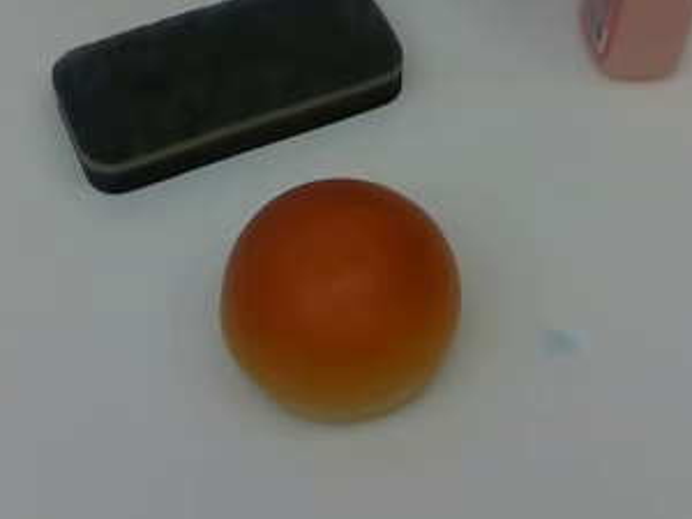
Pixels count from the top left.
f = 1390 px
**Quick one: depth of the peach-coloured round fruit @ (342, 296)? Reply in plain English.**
It's about 15 in away.

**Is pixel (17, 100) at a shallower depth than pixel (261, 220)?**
no

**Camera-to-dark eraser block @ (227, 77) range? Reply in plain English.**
About 18 in from the camera.

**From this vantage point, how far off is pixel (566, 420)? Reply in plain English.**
Roughly 16 in from the viewpoint.

